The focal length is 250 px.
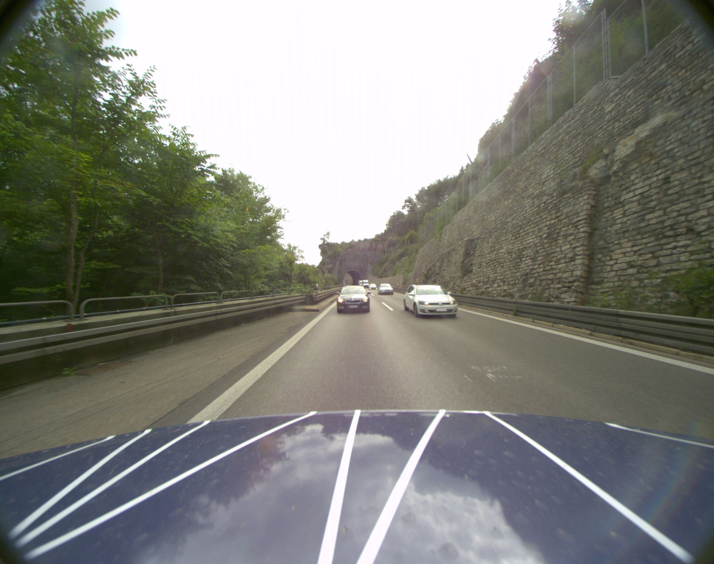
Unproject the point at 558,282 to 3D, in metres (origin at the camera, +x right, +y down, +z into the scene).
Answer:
(7.21, -0.06, 9.05)

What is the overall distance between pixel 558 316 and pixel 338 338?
7.02 meters

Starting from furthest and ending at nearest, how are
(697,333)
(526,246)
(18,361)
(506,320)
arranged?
(526,246)
(506,320)
(697,333)
(18,361)

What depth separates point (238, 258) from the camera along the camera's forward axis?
44.6 feet

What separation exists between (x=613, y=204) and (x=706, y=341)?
513 centimetres

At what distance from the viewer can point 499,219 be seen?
15571mm

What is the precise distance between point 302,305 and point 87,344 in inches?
459

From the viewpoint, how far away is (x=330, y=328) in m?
9.51

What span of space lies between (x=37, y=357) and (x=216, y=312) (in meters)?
4.34

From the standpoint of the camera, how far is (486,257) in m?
14.6

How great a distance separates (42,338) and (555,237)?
14.2 meters

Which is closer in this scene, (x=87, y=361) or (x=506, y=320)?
(x=87, y=361)

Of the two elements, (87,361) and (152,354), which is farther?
(152,354)

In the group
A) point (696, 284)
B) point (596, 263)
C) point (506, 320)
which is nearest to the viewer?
point (696, 284)

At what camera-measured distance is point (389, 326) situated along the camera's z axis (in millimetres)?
9501

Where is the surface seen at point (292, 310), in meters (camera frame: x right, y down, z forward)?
(-3.72, 1.45, 14.07)

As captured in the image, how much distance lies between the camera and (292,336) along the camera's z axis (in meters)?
8.22

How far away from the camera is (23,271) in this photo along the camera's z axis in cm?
697

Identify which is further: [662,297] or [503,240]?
[503,240]

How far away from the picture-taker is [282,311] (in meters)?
13.2

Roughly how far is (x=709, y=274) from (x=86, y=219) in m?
17.6

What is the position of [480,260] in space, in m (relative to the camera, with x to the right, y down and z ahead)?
(7.42, -1.45, 15.20)

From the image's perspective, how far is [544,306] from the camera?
28.5 ft
